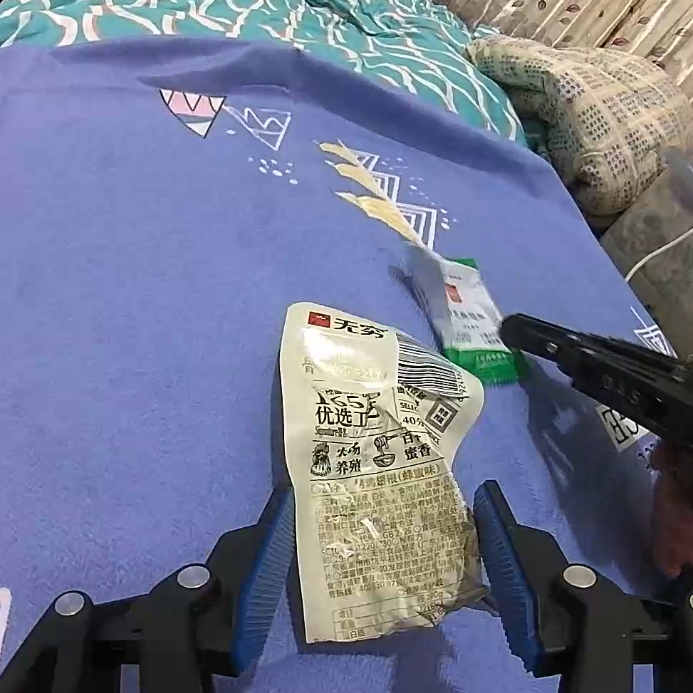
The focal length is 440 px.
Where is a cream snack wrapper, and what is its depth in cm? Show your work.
Pixel: (379, 474)
Edge pixels: (288, 475), (451, 467)
Apparent span = √((451 − 288)² + (475 − 467)²) = 163 px
Physical span ≈ 5.1 cm
Depth = focal length × physical span / apparent span = 440 × 5.1 / 163 = 13.8 cm
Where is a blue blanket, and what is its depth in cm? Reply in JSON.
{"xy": [80, 310], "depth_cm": 14.0}
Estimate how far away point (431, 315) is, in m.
0.24
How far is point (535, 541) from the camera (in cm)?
8.9
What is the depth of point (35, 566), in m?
0.09
